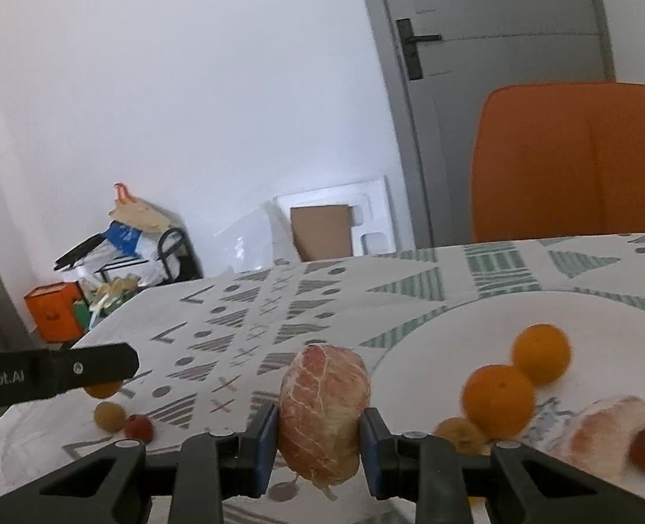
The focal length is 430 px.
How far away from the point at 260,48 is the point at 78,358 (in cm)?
167.7

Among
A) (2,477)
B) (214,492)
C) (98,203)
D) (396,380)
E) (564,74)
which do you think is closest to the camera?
(214,492)

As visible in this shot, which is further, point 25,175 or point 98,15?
point 25,175

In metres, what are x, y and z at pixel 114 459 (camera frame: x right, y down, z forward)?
(-0.044, 0.040, 0.076)

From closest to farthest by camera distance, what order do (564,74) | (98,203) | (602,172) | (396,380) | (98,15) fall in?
(396,380), (602,172), (564,74), (98,15), (98,203)

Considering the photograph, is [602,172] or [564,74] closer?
[602,172]

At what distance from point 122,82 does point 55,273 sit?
1265 millimetres

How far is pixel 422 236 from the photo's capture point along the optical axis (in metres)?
1.74

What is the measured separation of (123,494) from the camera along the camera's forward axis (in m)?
0.06

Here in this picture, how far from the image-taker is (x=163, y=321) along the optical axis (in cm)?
47.7

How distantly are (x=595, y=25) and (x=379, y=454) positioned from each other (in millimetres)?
1779

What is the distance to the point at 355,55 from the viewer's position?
150.6cm

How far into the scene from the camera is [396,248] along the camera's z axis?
1.76 metres

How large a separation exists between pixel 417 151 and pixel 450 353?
1.44 meters

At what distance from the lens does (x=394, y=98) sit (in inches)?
60.09

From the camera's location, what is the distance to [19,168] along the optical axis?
204.9 cm

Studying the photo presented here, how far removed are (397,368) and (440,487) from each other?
0.619 feet

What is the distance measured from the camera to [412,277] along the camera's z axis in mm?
425

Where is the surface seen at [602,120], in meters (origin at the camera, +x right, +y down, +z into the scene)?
(0.471, -0.255, 0.603)

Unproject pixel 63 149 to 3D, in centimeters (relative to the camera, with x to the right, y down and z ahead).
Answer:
(-134.2, -62.3, 194.1)

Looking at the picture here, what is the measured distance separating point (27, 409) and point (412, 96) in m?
1.52

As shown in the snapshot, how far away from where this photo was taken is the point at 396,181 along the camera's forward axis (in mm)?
1680

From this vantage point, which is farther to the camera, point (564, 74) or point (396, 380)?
point (564, 74)
